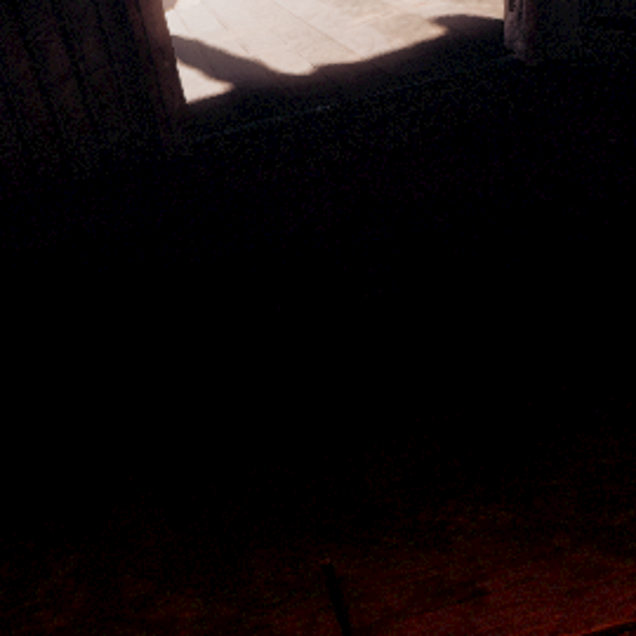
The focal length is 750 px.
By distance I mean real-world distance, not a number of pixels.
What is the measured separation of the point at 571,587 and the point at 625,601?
0.07m

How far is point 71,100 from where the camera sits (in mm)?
3082

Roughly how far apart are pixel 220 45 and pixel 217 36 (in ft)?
1.13

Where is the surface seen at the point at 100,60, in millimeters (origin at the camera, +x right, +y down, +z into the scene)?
(-916, -1060, 3040)

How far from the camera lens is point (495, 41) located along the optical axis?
386 centimetres

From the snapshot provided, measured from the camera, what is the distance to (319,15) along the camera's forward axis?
5.34 meters

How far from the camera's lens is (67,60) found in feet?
9.86

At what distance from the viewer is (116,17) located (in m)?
2.98

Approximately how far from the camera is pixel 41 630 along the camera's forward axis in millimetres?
1252

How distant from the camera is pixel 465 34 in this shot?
13.4 ft

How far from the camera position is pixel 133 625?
124 cm

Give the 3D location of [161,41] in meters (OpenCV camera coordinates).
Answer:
(-0.65, -1.12, 3.03)

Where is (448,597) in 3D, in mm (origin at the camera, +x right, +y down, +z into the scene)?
(198, 446, 1228)

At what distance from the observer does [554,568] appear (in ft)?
4.11
